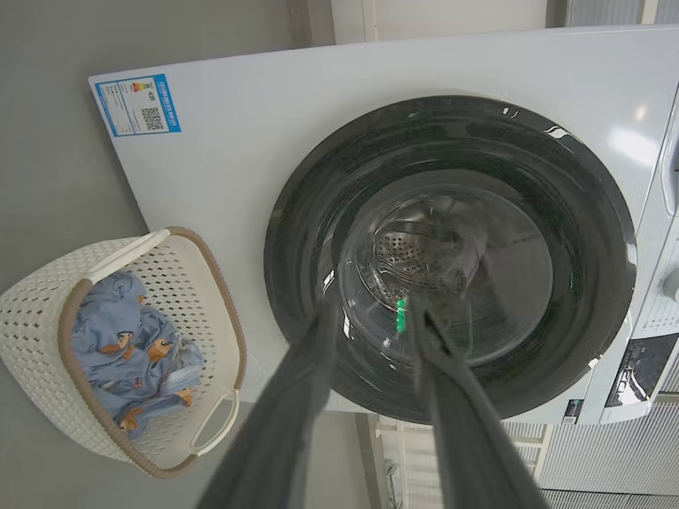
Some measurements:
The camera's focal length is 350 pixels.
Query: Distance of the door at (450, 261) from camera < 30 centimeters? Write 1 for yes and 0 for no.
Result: 0
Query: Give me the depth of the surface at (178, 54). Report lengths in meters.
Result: 0.607 meters
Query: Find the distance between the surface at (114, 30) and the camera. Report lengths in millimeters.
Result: 491 millimeters
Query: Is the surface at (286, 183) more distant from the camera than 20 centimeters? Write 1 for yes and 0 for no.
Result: 1
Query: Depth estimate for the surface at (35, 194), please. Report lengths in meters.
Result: 0.410 meters
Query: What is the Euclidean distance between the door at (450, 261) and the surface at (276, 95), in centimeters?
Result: 30.8 centimeters
